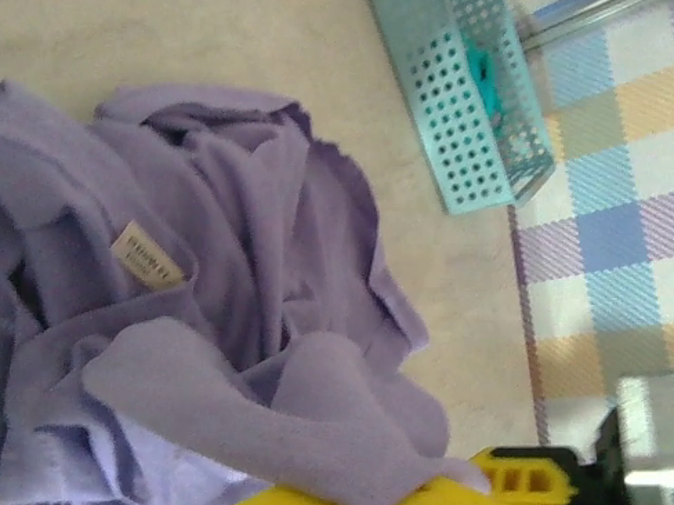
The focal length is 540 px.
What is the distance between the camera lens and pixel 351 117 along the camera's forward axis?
0.51 m

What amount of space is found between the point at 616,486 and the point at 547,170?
1.787 feet

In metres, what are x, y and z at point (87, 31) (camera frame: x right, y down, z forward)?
(-0.141, -0.125, 0.318)

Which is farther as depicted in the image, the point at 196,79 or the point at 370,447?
the point at 196,79

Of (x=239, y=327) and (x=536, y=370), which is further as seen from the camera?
(x=536, y=370)

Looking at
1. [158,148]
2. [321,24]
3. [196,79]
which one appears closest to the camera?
[158,148]

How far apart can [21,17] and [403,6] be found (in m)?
0.38

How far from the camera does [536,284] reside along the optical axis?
81.6 centimetres

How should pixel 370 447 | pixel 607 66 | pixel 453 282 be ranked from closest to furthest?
pixel 370 447
pixel 453 282
pixel 607 66

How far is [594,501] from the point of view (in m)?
0.21

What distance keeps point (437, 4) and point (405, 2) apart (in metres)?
0.04

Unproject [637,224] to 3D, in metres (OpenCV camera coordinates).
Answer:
(0.420, -0.040, 0.738)

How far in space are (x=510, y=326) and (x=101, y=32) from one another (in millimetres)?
575

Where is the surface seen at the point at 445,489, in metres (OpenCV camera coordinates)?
(0.015, 0.033, 0.074)

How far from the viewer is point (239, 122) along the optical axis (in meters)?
0.35

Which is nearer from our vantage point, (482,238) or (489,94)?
(489,94)

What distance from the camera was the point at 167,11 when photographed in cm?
36.7

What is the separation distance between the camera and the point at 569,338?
0.77 m

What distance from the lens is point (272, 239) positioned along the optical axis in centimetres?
29.9

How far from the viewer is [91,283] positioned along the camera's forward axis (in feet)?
0.75

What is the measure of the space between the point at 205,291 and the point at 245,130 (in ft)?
0.36

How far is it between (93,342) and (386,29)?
477mm

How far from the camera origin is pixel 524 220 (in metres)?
0.84
